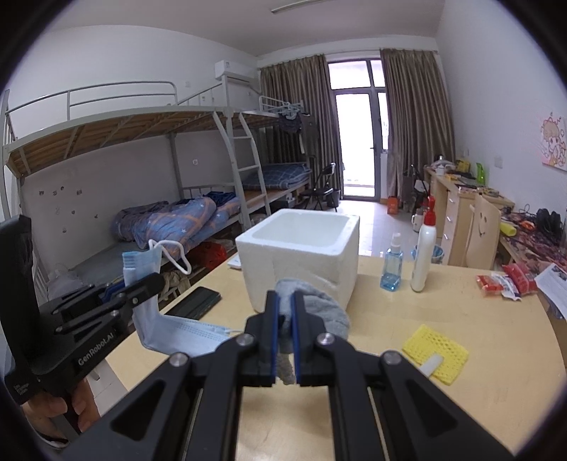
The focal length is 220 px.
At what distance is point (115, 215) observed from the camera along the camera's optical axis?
171.7 cm

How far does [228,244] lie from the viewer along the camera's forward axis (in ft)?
7.302

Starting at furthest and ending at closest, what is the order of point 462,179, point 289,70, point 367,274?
point 289,70, point 462,179, point 367,274

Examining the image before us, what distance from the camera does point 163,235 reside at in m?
1.274

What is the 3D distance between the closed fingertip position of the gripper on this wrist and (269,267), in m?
0.210

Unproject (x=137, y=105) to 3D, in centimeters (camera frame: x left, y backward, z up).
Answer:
(167.2, -167.9, 154.3)

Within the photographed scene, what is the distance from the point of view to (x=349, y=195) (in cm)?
374.5

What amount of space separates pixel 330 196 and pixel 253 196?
50.44 inches

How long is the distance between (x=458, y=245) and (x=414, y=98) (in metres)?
2.574

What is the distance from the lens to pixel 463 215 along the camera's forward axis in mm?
1188

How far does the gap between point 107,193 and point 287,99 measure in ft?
10.760

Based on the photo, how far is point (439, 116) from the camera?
227.8cm

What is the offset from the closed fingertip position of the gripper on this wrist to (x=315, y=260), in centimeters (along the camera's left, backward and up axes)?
(-4.1, -16.3, 1.1)

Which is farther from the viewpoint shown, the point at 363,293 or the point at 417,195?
the point at 417,195

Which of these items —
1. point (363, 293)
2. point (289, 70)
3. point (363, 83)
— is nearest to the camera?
point (363, 293)

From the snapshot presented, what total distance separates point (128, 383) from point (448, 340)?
542 mm

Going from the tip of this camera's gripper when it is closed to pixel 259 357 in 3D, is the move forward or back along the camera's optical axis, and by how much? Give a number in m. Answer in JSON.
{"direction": "back", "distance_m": 0.057}

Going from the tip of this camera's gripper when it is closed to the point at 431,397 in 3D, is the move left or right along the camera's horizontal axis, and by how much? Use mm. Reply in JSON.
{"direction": "right", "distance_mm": 44}

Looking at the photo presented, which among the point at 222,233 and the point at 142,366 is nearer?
the point at 142,366

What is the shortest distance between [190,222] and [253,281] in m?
1.207

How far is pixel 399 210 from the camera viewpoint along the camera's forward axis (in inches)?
120.05

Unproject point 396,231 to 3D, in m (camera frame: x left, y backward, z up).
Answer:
(-1.360, -2.386, 0.118)

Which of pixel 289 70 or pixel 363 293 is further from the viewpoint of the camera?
pixel 289 70

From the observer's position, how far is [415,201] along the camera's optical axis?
2.651m

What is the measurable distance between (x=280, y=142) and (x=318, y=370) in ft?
13.593

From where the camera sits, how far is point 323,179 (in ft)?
10.212

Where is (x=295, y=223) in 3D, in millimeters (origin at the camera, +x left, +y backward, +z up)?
(-24, -463, 38)
